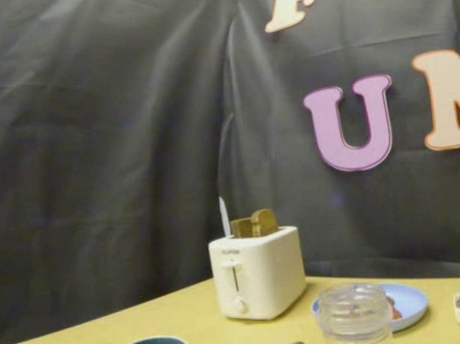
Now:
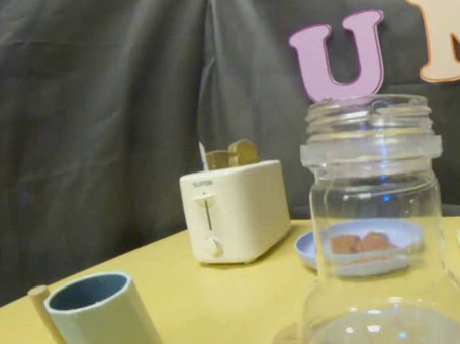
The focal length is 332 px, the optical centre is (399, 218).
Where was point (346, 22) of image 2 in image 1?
[356, 86]
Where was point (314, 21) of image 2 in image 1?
[327, 82]
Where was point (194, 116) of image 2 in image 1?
[215, 169]
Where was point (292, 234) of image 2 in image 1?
[308, 292]
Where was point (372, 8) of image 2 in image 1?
[381, 72]
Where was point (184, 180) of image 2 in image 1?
[213, 246]
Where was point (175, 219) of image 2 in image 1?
[199, 269]
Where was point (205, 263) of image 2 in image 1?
[231, 318]
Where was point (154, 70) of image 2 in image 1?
[175, 123]
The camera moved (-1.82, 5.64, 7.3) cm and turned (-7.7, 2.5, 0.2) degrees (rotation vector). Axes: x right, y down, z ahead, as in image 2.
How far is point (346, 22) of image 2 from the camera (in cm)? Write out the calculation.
Match in image 1: (356, 86)
Lens distortion: too large to triangulate
Estimated depth ≈ 75.5 cm
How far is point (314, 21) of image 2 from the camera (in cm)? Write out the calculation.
Match in image 1: (327, 82)
Lens distortion: too large to triangulate
Estimated depth ≈ 78.3 cm
